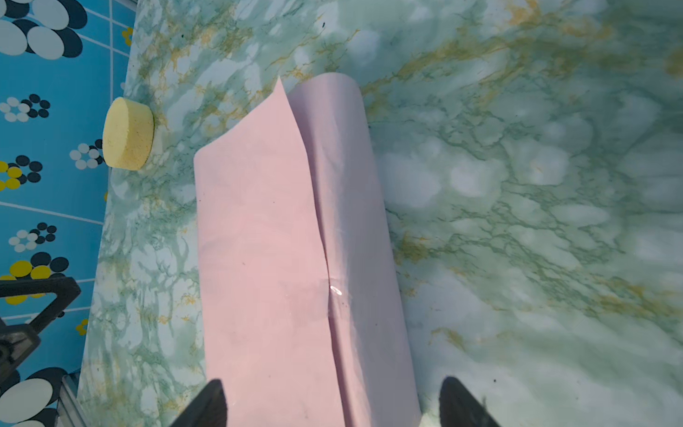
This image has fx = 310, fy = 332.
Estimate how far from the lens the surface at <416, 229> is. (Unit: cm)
22.1cm

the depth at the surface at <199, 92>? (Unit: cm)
40.1cm

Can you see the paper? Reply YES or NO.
YES

